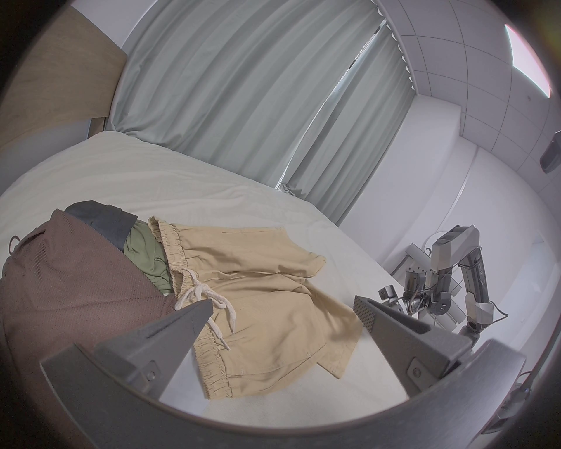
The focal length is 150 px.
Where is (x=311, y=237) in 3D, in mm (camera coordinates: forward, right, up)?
(757, 157, -63)

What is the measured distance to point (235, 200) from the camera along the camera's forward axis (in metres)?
0.644

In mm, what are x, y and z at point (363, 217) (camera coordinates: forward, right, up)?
(2112, 1263, 104)

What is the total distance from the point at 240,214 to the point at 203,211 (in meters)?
0.150

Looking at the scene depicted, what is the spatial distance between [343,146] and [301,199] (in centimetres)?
77.5

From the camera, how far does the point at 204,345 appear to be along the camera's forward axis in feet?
0.472

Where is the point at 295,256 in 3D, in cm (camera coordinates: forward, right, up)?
(49.8, 5.2, -10.6)

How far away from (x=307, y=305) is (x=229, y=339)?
0.633 feet

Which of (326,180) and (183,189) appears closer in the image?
(183,189)

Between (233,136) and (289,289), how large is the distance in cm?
109.4

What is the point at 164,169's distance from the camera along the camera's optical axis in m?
0.524

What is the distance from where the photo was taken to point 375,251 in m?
2.030

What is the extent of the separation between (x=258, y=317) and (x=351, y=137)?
1851 millimetres

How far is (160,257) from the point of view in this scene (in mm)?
199

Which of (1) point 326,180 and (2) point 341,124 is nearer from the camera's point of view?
(2) point 341,124

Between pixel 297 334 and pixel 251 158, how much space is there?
1.214 m

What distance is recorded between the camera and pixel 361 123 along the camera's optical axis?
137.9 cm

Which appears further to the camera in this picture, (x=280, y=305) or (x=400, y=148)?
(x=400, y=148)

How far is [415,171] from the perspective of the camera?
64.07 inches

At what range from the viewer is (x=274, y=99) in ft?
3.032

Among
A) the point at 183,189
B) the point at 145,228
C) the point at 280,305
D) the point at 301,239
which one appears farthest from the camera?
the point at 301,239

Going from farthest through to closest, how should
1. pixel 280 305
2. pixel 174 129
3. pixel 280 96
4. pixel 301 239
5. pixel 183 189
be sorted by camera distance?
pixel 280 96 → pixel 174 129 → pixel 301 239 → pixel 183 189 → pixel 280 305

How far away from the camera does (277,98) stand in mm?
929
